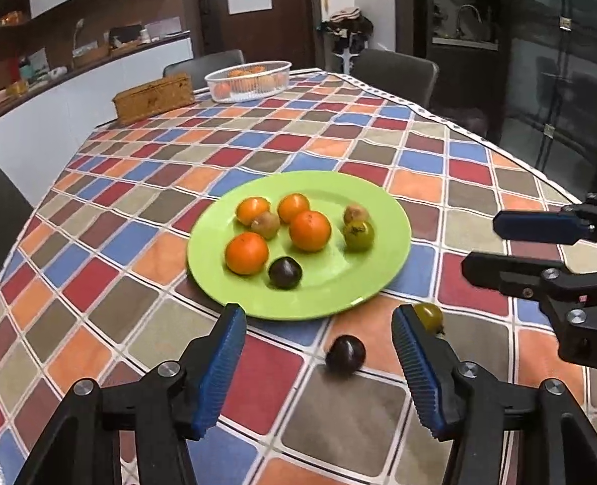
Q: How do the spot at pixel (94, 65) and the spot at pixel (477, 13) compare, which is closer to the camera?
A: The spot at pixel (94, 65).
Q: distance the spot at pixel (526, 17) and the spot at pixel (83, 55)
A: 245.3 cm.
Q: I'm wondering how far the spot at pixel (154, 310) is from the spot at pixel (392, 362).
A: 21.2 cm.
Q: Please tell me the depth of the spot at pixel (392, 362) as seen from the camera.
A: 20.6 cm.
Q: Which would the camera see as farther away: the spot at pixel (526, 17) or the spot at pixel (83, 55)?
A: The spot at pixel (83, 55).
Q: What's the camera depth reading for the spot at pixel (154, 310)?
A: 26.4 cm.
